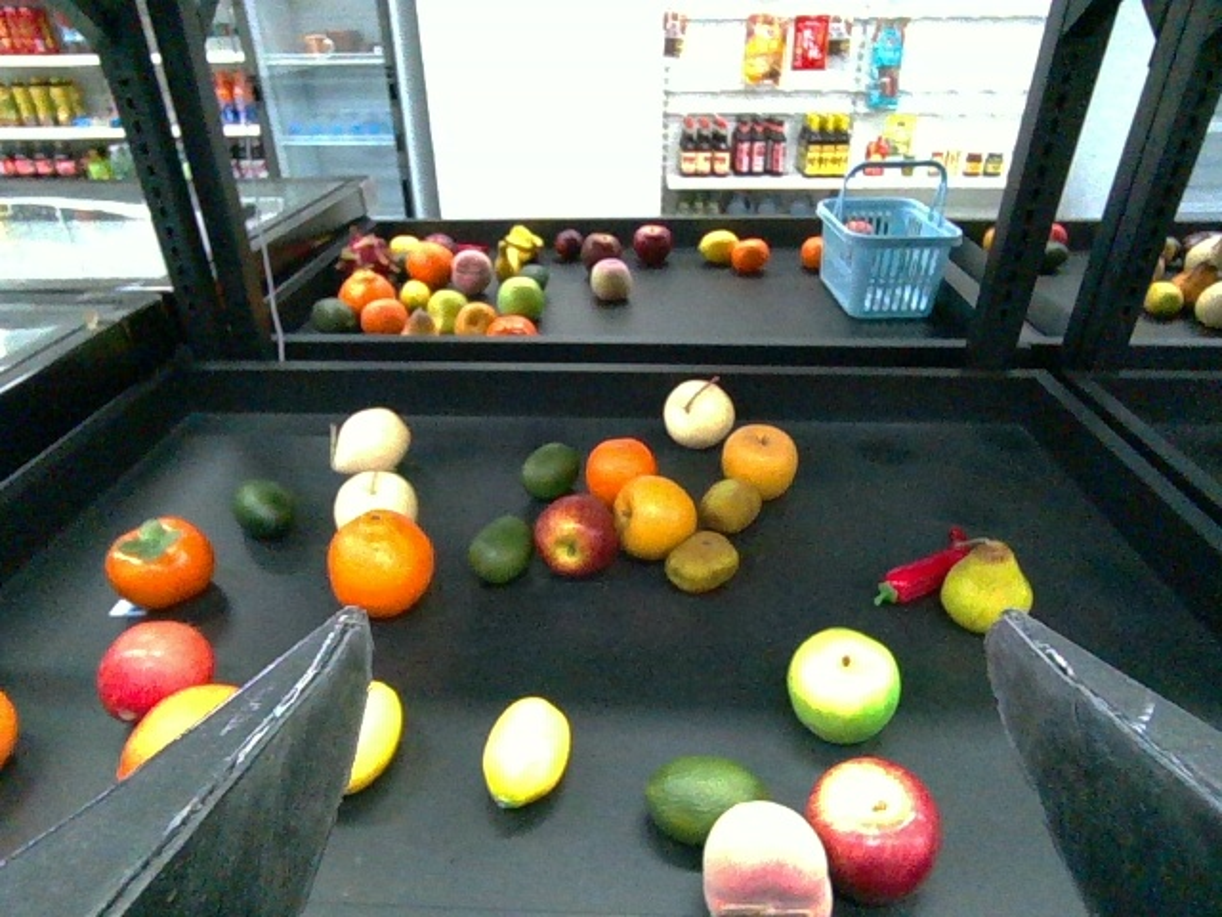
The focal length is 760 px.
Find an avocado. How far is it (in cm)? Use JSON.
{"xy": [701, 795], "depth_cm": 49.9}
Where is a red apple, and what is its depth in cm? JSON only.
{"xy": [873, 824], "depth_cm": 45.7}
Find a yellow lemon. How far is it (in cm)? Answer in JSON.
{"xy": [529, 751], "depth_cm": 52.9}
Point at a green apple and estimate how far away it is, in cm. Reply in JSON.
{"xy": [844, 681], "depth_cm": 56.2}
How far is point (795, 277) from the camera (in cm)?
156.9
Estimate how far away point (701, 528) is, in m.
0.825
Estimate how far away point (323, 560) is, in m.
0.780
